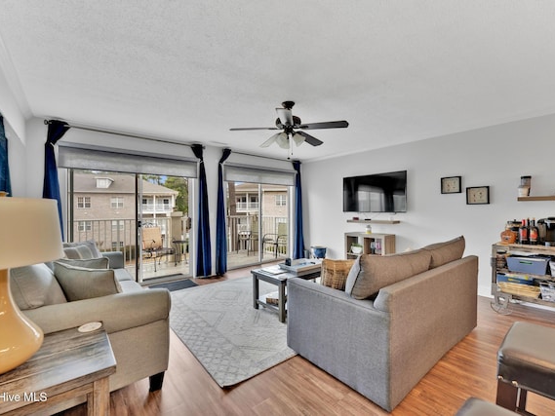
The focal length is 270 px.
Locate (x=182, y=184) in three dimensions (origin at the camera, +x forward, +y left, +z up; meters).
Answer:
(4.70, 1.67, 0.41)

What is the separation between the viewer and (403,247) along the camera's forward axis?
4.63 m

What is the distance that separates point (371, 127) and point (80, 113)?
3.70 meters

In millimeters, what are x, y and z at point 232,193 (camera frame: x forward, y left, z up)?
(5589, 942, 306)

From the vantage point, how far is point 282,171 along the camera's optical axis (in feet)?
19.4

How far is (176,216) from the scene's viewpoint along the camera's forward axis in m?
4.70

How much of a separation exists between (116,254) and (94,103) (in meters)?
1.87

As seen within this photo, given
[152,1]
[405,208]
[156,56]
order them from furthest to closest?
[405,208], [156,56], [152,1]

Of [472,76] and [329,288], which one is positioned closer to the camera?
[329,288]

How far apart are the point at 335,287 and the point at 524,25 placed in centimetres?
209

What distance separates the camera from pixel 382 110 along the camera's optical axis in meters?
3.15

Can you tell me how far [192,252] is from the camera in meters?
4.69

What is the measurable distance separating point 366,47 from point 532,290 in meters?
3.09

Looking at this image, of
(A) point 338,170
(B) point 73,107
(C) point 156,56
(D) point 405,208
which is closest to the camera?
(C) point 156,56

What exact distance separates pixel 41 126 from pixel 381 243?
5201 millimetres

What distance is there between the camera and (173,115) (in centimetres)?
323

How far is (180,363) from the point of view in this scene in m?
2.11

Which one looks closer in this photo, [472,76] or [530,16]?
[530,16]

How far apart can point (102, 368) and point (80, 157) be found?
135 inches

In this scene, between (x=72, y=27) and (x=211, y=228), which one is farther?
(x=211, y=228)

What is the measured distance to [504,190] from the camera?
3551 millimetres

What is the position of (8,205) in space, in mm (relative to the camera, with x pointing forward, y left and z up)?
(980, 1009, 11)

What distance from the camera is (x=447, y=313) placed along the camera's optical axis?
216 centimetres
